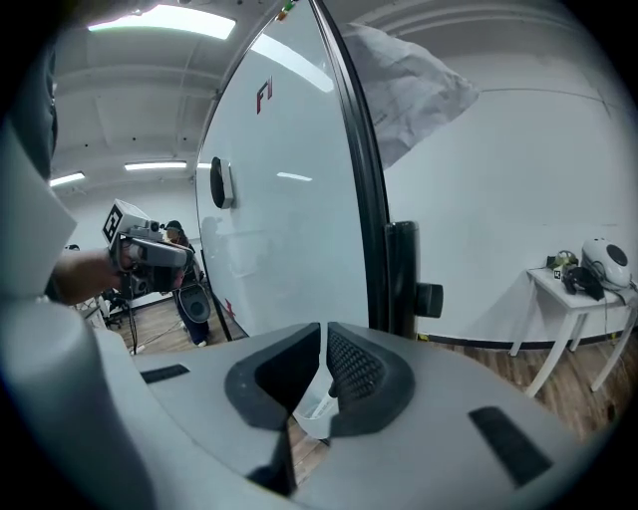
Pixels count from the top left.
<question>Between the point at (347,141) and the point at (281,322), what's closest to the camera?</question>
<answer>the point at (347,141)</answer>
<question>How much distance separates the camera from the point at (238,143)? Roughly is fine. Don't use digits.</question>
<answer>twenty-five centimetres</answer>
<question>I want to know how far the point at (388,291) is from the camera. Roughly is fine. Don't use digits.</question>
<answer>eleven centimetres</answer>
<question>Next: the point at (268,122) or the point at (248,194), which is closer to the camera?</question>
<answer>the point at (268,122)</answer>
